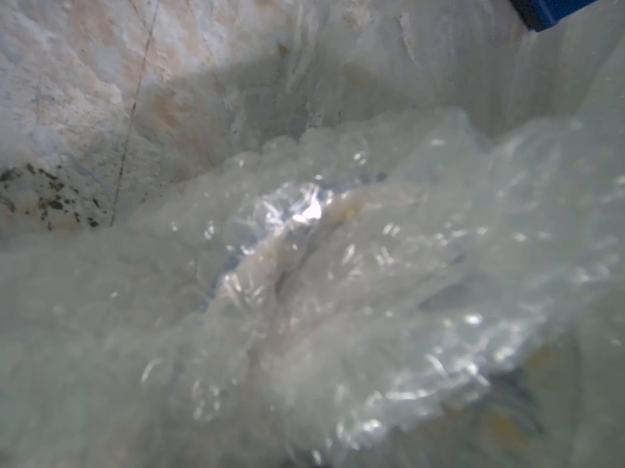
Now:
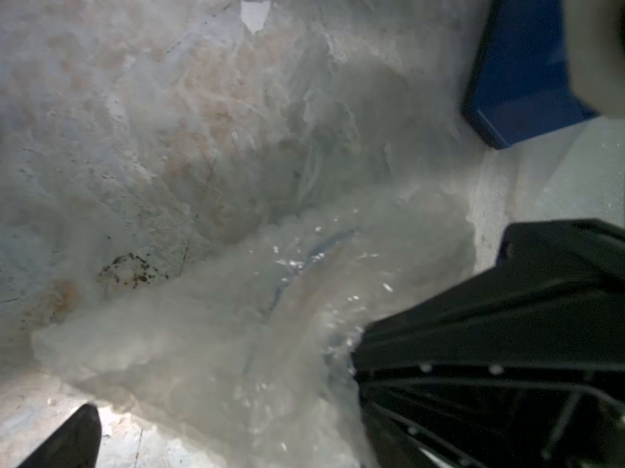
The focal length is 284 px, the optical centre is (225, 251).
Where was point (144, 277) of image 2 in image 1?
[57, 203]
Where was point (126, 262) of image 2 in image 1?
[22, 178]
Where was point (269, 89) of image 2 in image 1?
out of view
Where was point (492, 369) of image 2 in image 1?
moved
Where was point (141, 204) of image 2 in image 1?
[35, 84]
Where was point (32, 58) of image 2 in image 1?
out of view
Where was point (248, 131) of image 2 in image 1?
out of view
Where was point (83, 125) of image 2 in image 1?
out of view
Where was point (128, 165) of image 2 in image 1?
[1, 14]
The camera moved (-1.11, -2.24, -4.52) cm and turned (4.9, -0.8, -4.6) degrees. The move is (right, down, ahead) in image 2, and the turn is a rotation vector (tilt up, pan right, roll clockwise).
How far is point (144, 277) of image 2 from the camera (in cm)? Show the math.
Same point in image 1: (57, 203)
Lens distortion: small
With the camera's turn undone = (57, 203) rotated by (-4.9, 0.8, 4.6) degrees = (68, 215)
Shift in x = 68 - 144 = -76 px
Pixels from centre = 68 - 225 = -157 px
Depth = (focal length * move right - pixels from centre * move ahead) / shift = (284 * (-1.11) - (-157) * (-4.52)) / (-76) = (-315.24 - 709.64) / (-76) = -1024.88 / (-76) = 13.5 cm
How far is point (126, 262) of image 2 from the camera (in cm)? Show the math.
Same point in image 1: (22, 178)
Lens distortion: small
With the camera's turn undone = (22, 178) rotated by (-4.9, 0.8, 4.6) degrees = (37, 189)
Shift in x = 37 - 126 = -89 px
Pixels from centre = 37 - 225 = -188 px
Depth = (focal length * move right - pixels from centre * move ahead) / shift = (284 * (-1.11) - (-188) * (-4.52)) / (-89) = (-315.24 - 849.76) / (-89) = -1165 / (-89) = 13.1 cm
